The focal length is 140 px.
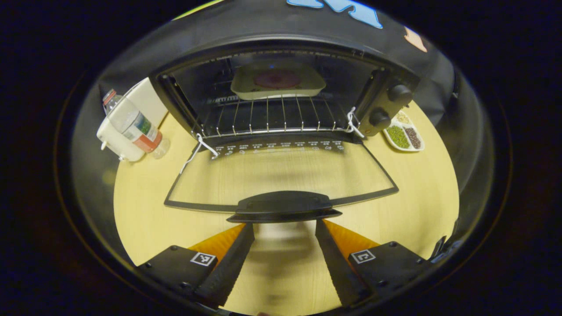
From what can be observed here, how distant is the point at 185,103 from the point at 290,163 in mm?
197

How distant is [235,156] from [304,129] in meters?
0.130

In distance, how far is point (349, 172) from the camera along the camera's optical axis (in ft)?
0.727

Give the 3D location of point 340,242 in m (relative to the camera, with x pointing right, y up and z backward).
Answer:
(0.048, -0.075, -0.088)

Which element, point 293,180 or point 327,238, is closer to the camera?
point 327,238

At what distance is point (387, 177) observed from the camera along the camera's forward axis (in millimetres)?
216

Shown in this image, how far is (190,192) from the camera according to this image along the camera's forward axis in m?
0.206

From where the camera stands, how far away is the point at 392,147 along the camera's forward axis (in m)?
0.249

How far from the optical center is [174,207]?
7.49 inches

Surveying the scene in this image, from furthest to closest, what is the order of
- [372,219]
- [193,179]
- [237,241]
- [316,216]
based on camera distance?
[193,179], [372,219], [316,216], [237,241]

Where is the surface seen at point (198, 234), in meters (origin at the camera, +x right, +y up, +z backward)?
(-0.136, -0.138, -0.170)

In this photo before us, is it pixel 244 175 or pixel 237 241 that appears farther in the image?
pixel 244 175

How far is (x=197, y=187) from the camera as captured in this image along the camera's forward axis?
8.30 inches

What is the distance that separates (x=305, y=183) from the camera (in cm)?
21.4

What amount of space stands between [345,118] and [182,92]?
10.21 inches

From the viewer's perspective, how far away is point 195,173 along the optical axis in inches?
8.82

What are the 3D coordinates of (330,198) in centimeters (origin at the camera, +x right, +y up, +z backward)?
(7.5, -6.6, -20.0)

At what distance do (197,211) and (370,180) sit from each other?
12.05 inches

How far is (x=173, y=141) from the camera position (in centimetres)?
26.4

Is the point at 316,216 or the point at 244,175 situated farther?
the point at 244,175

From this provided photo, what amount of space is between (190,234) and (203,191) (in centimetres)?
9.5

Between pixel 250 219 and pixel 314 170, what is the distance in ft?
0.456

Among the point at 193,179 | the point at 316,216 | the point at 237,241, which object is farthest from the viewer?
the point at 193,179
